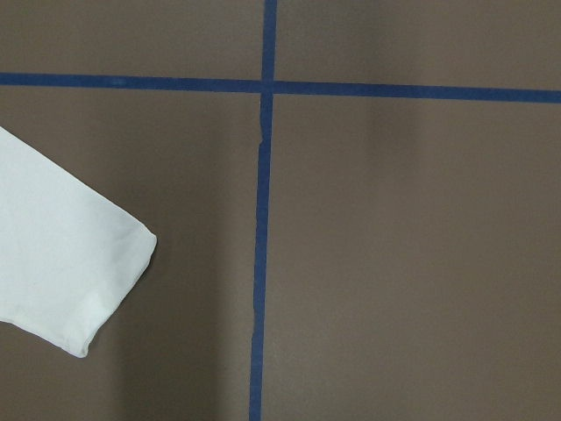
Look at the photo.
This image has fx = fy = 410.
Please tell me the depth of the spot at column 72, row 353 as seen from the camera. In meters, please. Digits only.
0.337
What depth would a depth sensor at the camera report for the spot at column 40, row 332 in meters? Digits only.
0.338
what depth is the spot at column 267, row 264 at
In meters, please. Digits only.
0.334
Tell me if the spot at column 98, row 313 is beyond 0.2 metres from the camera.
Yes
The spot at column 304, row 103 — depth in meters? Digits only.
0.326
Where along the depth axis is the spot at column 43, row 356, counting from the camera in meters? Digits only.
0.341
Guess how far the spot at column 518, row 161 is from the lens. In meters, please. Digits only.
0.327
